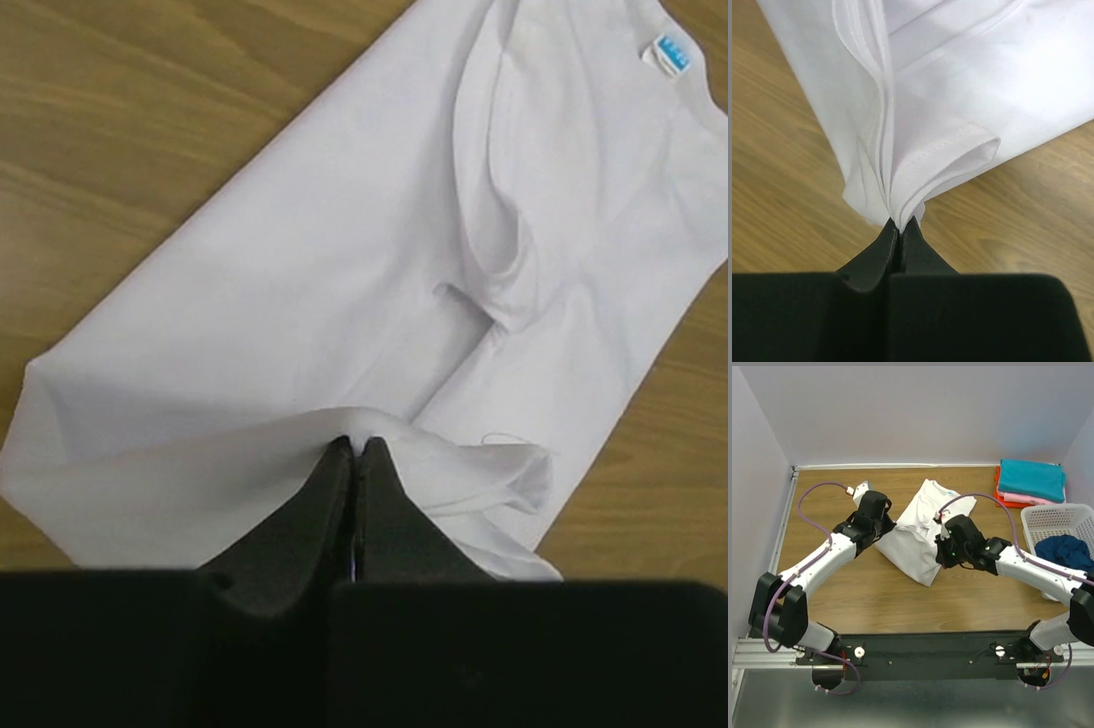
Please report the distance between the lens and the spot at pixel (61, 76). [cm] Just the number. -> 25.1
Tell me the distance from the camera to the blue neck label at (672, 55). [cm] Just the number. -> 38.6
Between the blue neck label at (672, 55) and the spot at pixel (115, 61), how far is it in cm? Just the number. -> 30.1
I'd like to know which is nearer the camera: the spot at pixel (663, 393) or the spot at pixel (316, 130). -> spot at pixel (316, 130)
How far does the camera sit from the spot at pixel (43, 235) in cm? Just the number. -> 25.2
